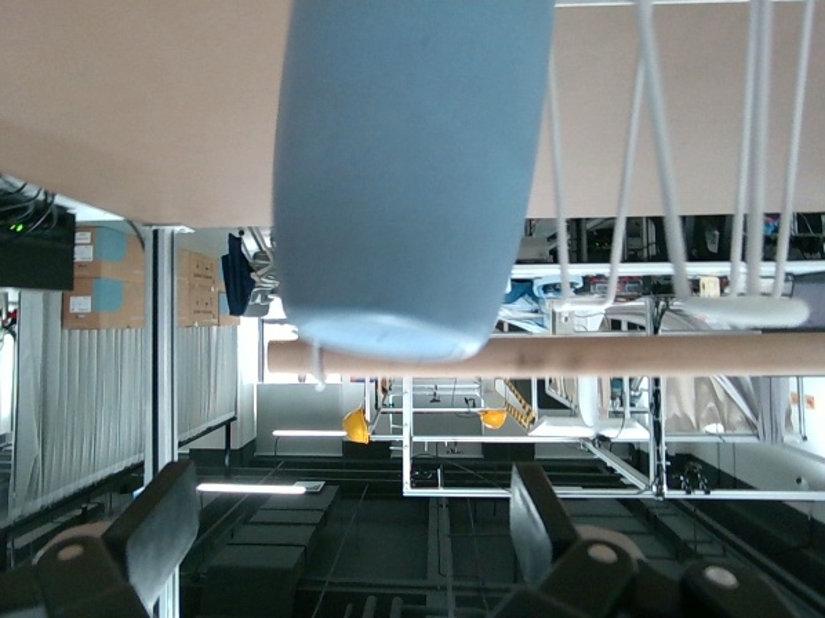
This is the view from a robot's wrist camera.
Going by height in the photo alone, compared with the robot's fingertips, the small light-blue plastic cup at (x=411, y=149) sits higher.
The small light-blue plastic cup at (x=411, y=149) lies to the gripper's right.
